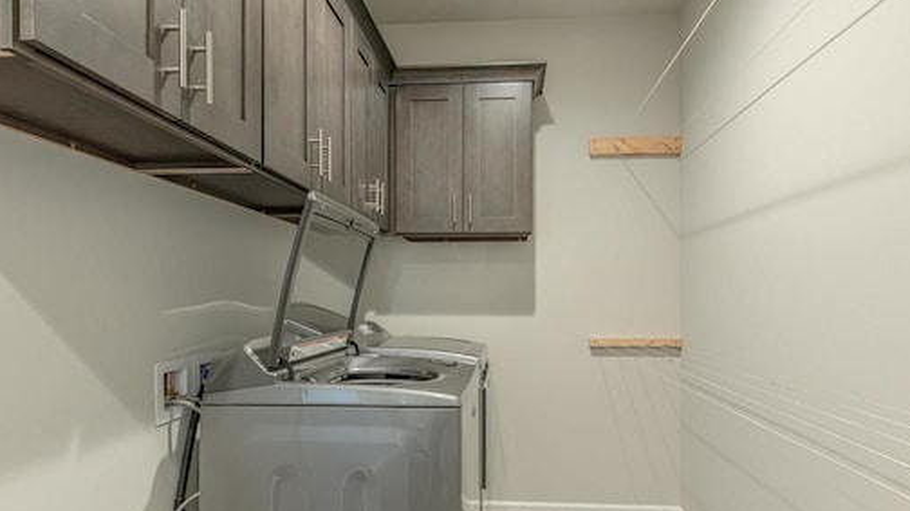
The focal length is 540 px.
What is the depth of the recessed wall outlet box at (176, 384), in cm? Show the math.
Opposite edges: (174, 359), (175, 420)
Actual size ≈ 17.0 cm
Size in the image = √((175 − 174)² + (420 − 359)²) = 61 px
Depth = focal length × actual size / size in the image = 540 × 17.0 / 61 = 150.5 cm
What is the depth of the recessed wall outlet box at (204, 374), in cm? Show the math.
Opposite edges: (218, 350), (189, 394)
Actual size ≈ 15.7 cm
Size in the image = √((218 − 189)² + (394 − 350)²) = 53 px
Depth = focal length × actual size / size in the image = 540 × 15.7 / 53 = 160.0 cm
